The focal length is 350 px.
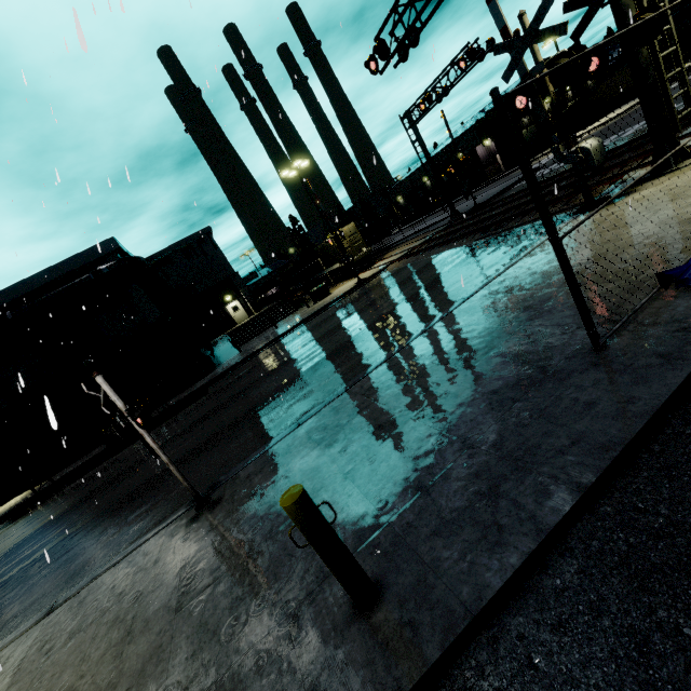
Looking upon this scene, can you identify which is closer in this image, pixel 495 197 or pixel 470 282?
pixel 470 282

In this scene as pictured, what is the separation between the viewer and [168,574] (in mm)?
4809

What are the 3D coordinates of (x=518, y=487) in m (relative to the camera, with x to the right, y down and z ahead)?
(1.54, 1.26, 3.07)

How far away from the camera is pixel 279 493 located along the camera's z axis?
514cm

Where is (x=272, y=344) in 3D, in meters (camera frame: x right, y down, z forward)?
(-4.62, -0.03, 21.89)

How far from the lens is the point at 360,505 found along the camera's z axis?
396cm

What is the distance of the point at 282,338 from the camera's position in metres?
22.1

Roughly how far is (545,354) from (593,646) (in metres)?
3.31

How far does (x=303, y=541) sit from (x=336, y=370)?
621cm

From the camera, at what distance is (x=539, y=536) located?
2.61m

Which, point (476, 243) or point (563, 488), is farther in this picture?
point (476, 243)

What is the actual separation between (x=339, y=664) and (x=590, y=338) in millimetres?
4133

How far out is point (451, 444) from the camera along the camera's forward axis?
4055 mm

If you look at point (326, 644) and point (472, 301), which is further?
point (472, 301)

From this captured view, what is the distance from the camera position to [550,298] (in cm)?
605

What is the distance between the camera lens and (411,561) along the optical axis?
2984 mm

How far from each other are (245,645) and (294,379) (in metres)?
8.68

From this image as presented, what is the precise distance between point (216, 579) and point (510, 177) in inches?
1831

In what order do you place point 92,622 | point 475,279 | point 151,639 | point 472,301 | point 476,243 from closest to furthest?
point 151,639 → point 92,622 → point 472,301 → point 475,279 → point 476,243

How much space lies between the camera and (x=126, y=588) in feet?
16.6

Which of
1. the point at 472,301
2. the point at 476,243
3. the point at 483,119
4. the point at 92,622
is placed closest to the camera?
the point at 92,622

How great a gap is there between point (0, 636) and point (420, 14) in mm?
19433

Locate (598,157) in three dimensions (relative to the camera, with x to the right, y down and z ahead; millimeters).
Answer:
(6469, -4814, 8828)
